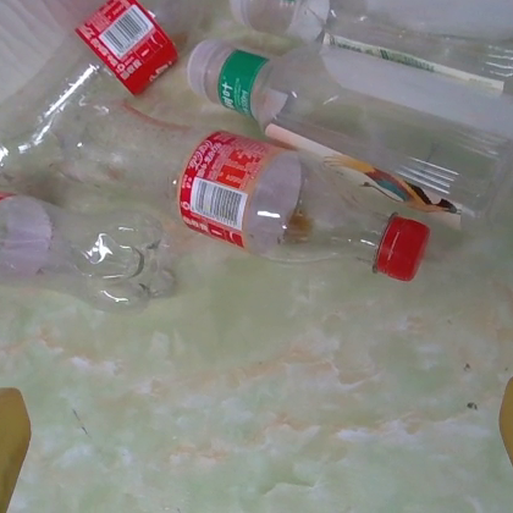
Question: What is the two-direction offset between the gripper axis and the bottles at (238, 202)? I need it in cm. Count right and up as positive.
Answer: (-1.0, -2.1)

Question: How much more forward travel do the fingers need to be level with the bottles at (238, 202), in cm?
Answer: 15.6

